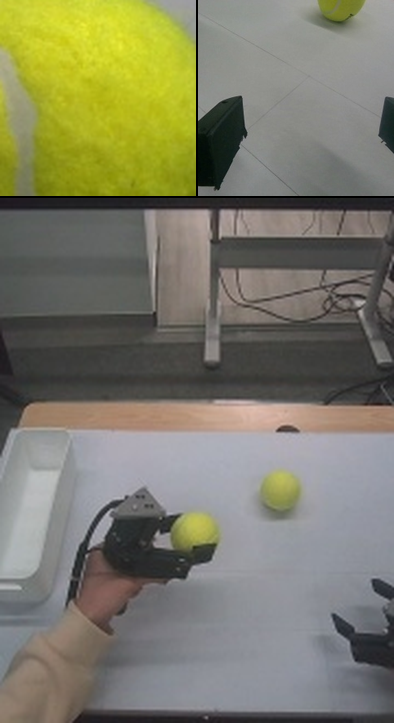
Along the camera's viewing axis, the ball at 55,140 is 7.3 centimeters out.
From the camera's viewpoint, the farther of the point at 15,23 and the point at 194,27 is the point at 194,27.
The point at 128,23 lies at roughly 8.4 centimeters from the camera.
